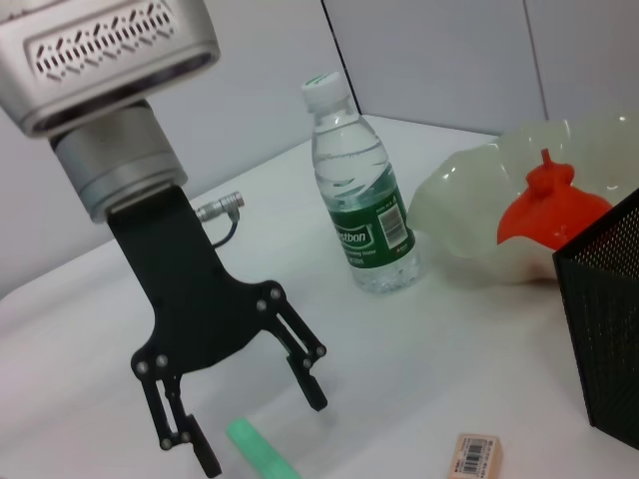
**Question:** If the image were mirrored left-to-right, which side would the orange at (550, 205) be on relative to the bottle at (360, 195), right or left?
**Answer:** Left.

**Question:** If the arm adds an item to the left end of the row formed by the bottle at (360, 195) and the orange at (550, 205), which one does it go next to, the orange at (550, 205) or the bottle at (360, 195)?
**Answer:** The bottle.

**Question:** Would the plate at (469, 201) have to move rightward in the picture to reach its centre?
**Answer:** No.

